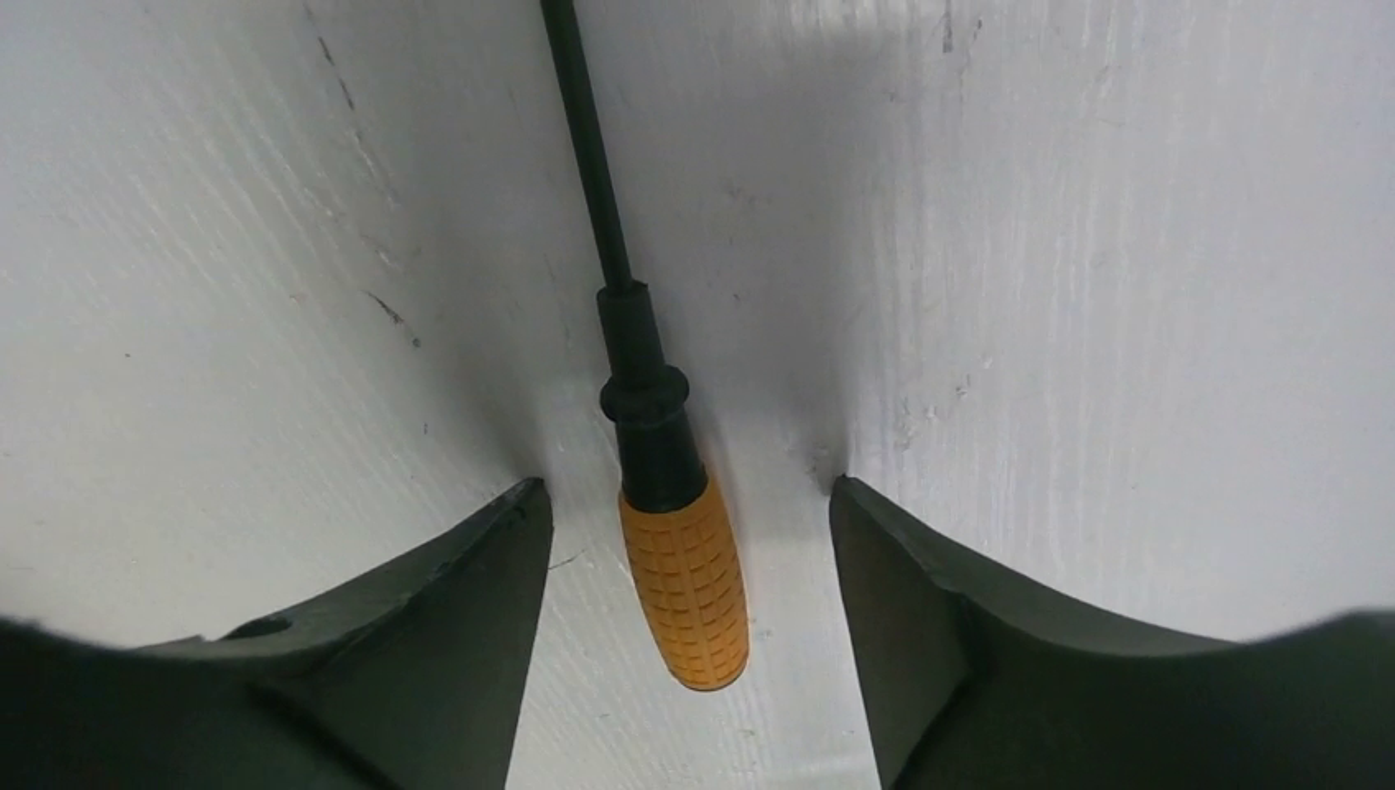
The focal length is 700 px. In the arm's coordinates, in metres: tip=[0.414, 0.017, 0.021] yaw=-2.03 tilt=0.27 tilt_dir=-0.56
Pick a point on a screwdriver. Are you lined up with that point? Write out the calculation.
Screwdriver: pixel (675, 525)
Going straight down, the gripper lands at: (693, 481)
Offset right in the image ≈ -0.004 m
Offset up in the image ≈ 0.005 m, ignoring height (the point only appears below the landing spot because of the viewpoint)
Image right, in the arm's axes = (cos(yaw), sin(yaw)) = (cos(-2.03), sin(-2.03)) = (-0.443, -0.896)
Image up, in the arm's axes = (-sin(yaw), cos(yaw)) = (0.896, -0.443)
Move = offset right · image right + offset up · image up = -0.004 · (-0.443, -0.896) + 0.005 · (0.896, -0.443) = (0.006, 0.001) m
Goal = tip + move = (0.414, 0.017) + (0.006, 0.001) = (0.420, 0.018) m
Length of the move = √(0.006² + 0.001²) = 0.006 m
Lined up (within 0.02 m)? 0.006 < 0.02, so yes
